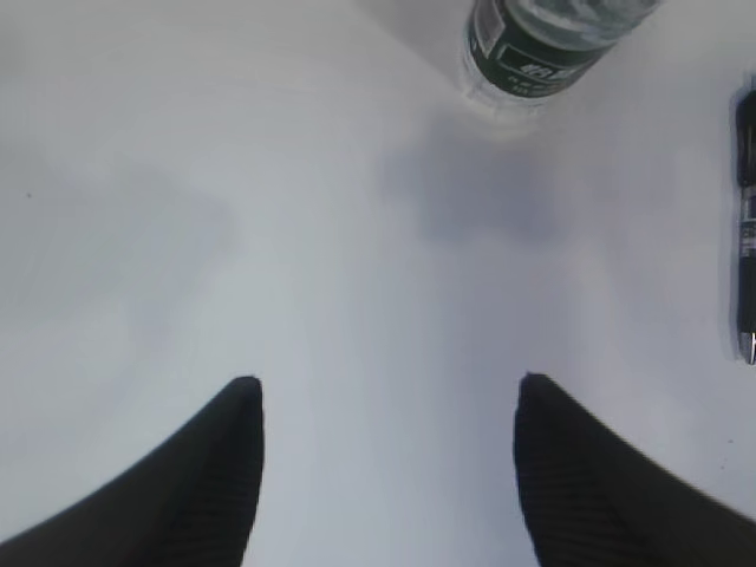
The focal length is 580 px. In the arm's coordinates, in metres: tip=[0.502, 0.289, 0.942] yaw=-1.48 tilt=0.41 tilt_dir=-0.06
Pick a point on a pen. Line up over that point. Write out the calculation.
Pen: pixel (747, 109)
Going straight down, the gripper lands at: (362, 342)
Error right in the image: about 0.185 m
Error up in the image: about 0.114 m
Image right, in the arm's axes = (cos(yaw), sin(yaw)) = (cos(-1.48), sin(-1.48)) = (0.091, -0.996)
Image up, in the arm's axes = (-sin(yaw), cos(yaw)) = (0.996, 0.091)
Move = error right * image right + error up * image up = 0.185 * (0.091, -0.996) + 0.114 * (0.996, 0.091) = (0.130, -0.174) m
Goal = tip + move = (0.502, 0.289) + (0.130, -0.174) = (0.632, 0.115) m
Distance to move = sqrt(0.130^2 + (-0.174)^2) = 0.217 m
Lined up to begin with (within 0.02 m)? 0.217 >= 0.02, so no
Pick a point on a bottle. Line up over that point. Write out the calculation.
Bottle: pixel (528, 47)
Going straight down, the gripper lands at: (362, 342)
Error right in the image: about 0.057 m
Error up in the image: about 0.113 m
Image right, in the arm's axes = (cos(yaw), sin(yaw)) = (cos(-1.48), sin(-1.48)) = (0.091, -0.996)
Image up, in the arm's axes = (-sin(yaw), cos(yaw)) = (0.996, 0.091)
Move = error right * image right + error up * image up = 0.057 * (0.091, -0.996) + 0.113 * (0.996, 0.091) = (0.118, -0.046) m
Goal = tip + move = (0.502, 0.289) + (0.118, -0.046) = (0.620, 0.243) m
Distance to move = sqrt(0.118^2 + (-0.046)^2) = 0.127 m
Lined up to begin with (within 0.02 m)? 0.127 >= 0.02, so no
